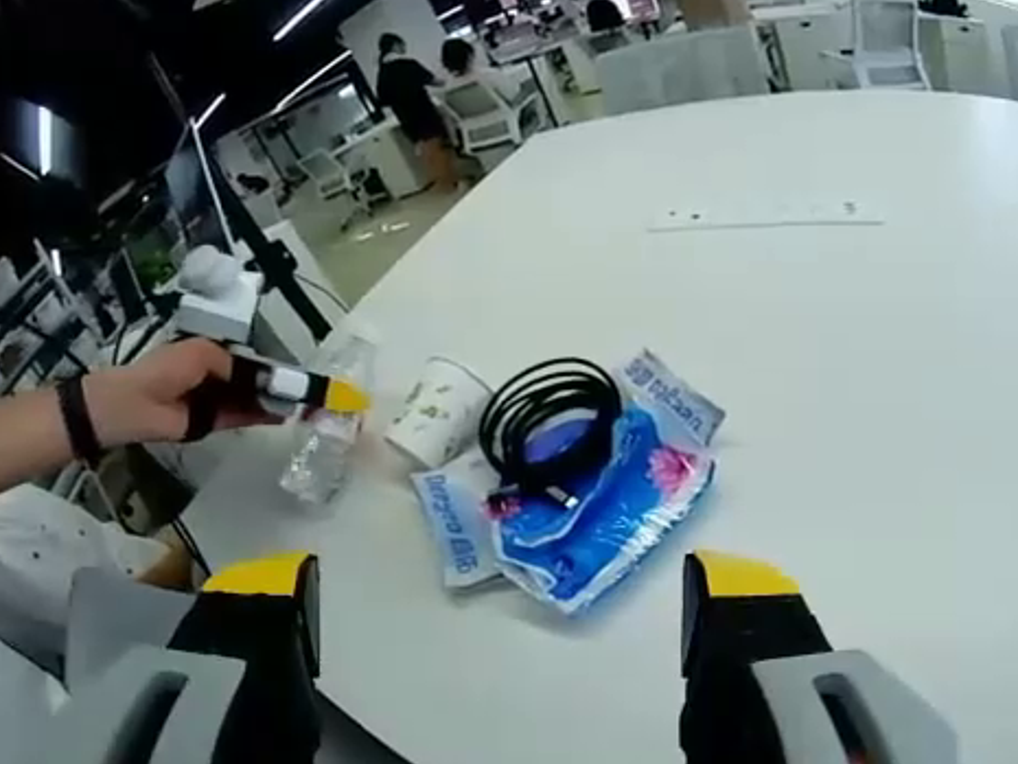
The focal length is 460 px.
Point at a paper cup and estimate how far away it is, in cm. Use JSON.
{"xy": [438, 419], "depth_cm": 35.3}
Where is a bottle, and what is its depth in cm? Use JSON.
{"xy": [318, 469], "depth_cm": 39.0}
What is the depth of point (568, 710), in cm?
19.2
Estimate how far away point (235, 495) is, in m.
0.476
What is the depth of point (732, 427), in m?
0.284
